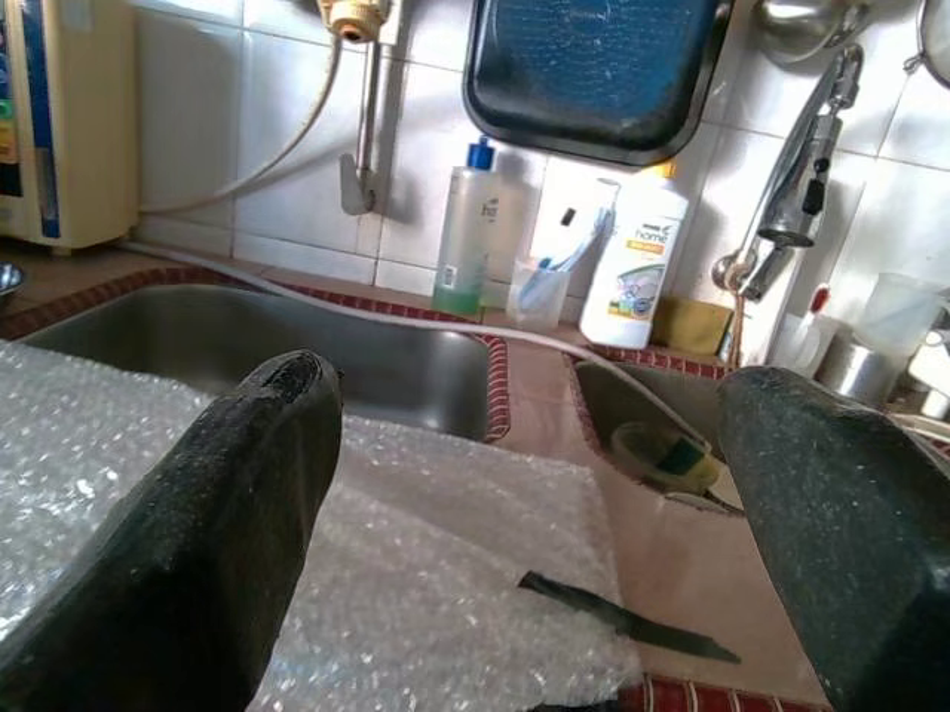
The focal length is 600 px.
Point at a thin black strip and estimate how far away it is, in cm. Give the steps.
Position in the image: (624, 617)
Endpoints: (519, 580), (739, 664)
Span in pixels = sqrt((739 - 519)**2 + (664 - 580)**2) = 235 px
True span ~ 11.5 cm
Distance from the camera = focal length * true span / span in pixels = 600 * 11.5 / 235 = 29.4 cm
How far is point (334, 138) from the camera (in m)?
0.740
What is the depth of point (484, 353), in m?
0.674
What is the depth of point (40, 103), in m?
0.576
